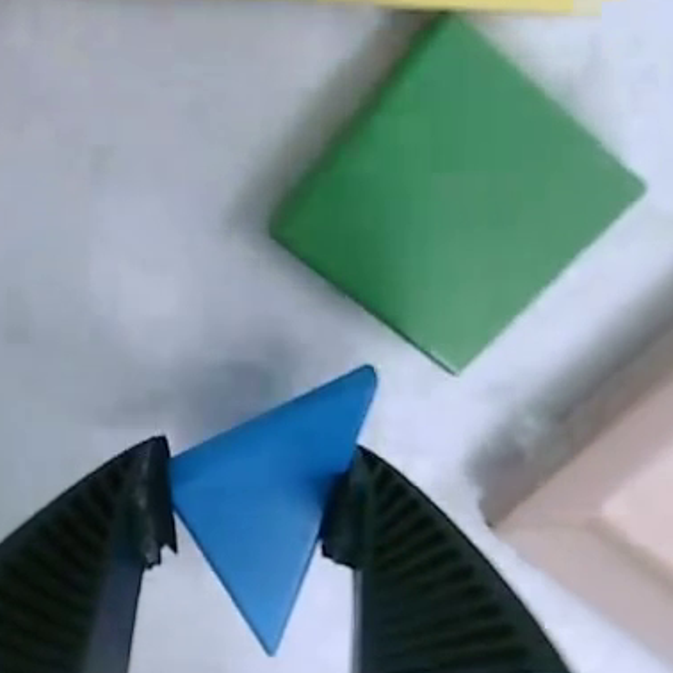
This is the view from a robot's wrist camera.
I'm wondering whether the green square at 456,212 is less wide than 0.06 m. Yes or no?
yes
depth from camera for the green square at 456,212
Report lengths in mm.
111 mm
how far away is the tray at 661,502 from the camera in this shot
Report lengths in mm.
138 mm
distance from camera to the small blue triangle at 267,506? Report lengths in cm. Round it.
12 cm
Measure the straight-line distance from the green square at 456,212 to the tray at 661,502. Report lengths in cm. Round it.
7 cm
